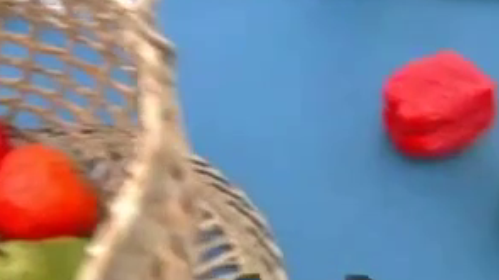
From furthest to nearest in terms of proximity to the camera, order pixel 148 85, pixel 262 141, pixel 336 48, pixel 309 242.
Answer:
1. pixel 336 48
2. pixel 262 141
3. pixel 309 242
4. pixel 148 85

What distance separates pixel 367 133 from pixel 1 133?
0.952 feet

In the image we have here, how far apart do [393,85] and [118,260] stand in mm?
303

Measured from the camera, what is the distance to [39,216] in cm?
34.7

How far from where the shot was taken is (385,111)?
0.440m

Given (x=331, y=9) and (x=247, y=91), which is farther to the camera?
(x=331, y=9)

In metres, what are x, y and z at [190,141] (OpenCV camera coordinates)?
(-0.051, 0.003, 0.481)

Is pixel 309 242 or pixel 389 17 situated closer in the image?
pixel 309 242

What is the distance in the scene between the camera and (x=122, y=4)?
0.257m

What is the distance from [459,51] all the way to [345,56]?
109mm

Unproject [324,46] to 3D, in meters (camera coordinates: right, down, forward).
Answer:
(0.075, -0.090, 0.558)

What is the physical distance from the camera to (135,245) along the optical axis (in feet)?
0.651

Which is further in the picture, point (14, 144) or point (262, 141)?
point (262, 141)

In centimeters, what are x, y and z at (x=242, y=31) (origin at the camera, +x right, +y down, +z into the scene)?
(-0.8, -11.0, 58.3)

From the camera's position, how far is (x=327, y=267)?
38.5 cm

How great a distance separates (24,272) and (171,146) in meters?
0.124

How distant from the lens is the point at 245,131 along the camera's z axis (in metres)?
0.485

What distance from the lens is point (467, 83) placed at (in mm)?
420

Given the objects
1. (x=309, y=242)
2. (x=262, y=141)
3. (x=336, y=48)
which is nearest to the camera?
(x=309, y=242)

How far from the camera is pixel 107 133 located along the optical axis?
41.6cm

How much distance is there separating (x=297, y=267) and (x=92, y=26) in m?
0.209

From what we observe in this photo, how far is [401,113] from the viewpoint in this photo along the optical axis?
0.420 m

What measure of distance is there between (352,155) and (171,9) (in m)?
0.277
